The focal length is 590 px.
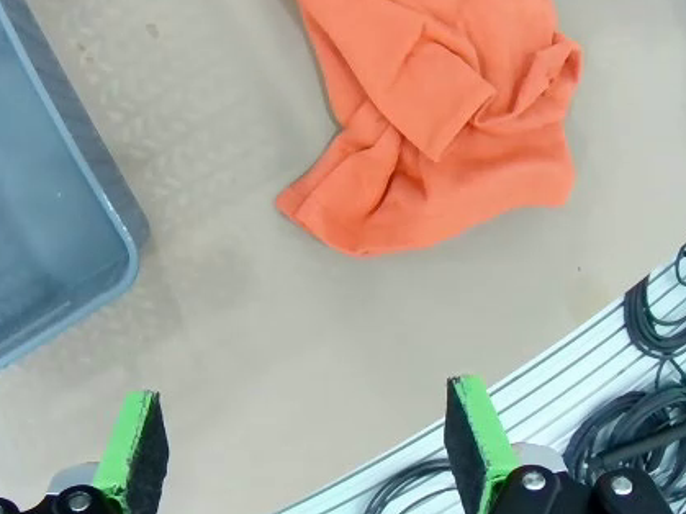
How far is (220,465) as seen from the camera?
492mm

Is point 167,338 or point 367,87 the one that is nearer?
point 367,87

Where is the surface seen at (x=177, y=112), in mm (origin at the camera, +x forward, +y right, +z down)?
(433, -127, -111)

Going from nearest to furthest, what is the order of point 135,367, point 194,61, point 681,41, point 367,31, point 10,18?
point 10,18
point 367,31
point 194,61
point 135,367
point 681,41

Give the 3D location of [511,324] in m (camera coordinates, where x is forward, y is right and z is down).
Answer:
(0.517, 0.152, 0.062)

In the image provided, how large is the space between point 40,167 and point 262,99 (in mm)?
184

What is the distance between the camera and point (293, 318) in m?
0.479

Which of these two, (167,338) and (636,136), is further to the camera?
(636,136)

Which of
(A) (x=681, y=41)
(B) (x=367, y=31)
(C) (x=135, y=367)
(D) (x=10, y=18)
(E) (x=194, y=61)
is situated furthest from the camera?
(A) (x=681, y=41)

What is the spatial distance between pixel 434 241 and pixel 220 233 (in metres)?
0.166

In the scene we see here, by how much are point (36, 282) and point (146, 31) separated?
0.714 ft

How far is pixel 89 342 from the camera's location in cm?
45.2

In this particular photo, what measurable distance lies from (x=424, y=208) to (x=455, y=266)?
10.5 cm

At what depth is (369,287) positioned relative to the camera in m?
0.486

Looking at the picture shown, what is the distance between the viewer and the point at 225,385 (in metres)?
0.479

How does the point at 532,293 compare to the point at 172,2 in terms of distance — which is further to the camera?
the point at 532,293

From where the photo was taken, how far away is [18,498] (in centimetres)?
46.5

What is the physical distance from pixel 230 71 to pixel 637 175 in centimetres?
38.5

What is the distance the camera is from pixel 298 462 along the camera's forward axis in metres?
0.504

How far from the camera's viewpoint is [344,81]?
42.8 cm

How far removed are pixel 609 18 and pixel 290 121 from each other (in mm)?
317

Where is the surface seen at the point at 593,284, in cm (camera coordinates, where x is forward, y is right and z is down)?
(52.7, 23.7, 2.8)

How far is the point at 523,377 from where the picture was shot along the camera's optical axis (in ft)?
2.265
